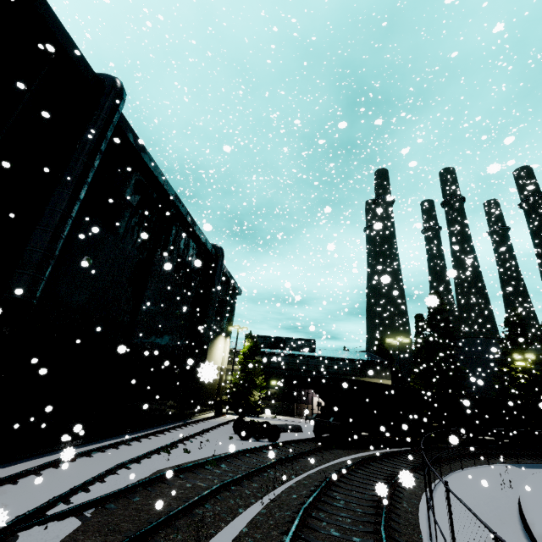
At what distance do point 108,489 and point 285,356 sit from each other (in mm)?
30610

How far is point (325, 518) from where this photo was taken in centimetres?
776

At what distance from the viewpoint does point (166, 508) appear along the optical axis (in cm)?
740

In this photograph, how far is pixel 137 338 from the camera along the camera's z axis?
16.9 meters

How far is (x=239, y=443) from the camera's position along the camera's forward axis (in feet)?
55.3

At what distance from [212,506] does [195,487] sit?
60.9 inches

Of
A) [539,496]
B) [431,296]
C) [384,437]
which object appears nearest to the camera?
[431,296]

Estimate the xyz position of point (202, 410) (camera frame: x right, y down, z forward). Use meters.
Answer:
(-7.33, 14.99, 29.16)

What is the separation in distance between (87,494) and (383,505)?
9.03 meters

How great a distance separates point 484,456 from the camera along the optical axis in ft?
64.5

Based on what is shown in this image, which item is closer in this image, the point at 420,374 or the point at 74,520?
the point at 74,520

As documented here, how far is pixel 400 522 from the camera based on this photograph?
8070 mm

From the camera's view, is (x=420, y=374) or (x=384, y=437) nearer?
(x=384, y=437)

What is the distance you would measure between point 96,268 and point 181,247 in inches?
365

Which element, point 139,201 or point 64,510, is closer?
point 64,510

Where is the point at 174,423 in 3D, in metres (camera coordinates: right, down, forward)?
(-7.59, 11.97, 21.22)

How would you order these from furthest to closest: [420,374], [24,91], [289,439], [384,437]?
[420,374] → [384,437] → [289,439] → [24,91]

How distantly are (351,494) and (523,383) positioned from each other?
132ft

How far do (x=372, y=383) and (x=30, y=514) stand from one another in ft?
66.4

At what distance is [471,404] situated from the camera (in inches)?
1044

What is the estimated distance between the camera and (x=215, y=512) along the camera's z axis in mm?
7531

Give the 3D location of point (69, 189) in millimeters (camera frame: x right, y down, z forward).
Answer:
(-7665, -3115, 10328)

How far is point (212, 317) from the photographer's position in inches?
987
